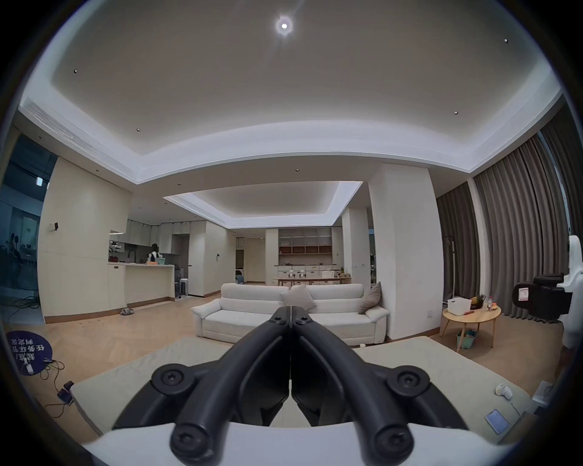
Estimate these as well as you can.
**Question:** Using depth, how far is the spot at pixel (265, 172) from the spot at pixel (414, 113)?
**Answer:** 2.18 m

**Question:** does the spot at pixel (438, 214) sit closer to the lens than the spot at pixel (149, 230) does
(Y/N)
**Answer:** Y

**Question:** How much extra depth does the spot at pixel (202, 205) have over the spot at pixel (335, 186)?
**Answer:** 0.83 m

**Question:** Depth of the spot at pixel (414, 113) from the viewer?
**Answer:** 1.43 m

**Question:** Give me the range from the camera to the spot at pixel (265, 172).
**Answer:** 2.31 m

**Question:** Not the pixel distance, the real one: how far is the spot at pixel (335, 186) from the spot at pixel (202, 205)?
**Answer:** 3.50 m

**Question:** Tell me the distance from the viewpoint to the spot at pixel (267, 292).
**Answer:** 2.60 m

